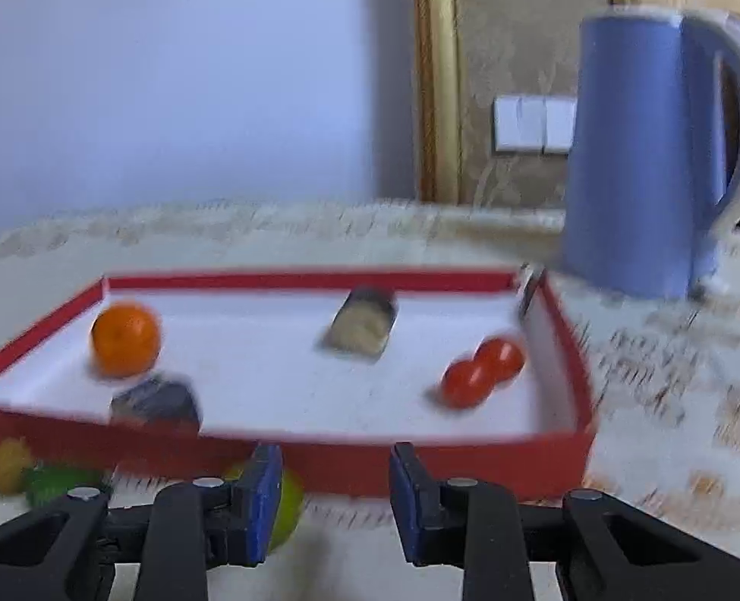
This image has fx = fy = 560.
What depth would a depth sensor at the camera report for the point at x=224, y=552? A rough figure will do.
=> 9 centimeters
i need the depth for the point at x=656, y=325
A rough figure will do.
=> 38 centimeters
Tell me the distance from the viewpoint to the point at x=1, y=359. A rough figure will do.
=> 29 centimeters
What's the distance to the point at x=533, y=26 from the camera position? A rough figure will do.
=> 89 centimeters
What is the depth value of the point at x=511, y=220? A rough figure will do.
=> 67 centimeters
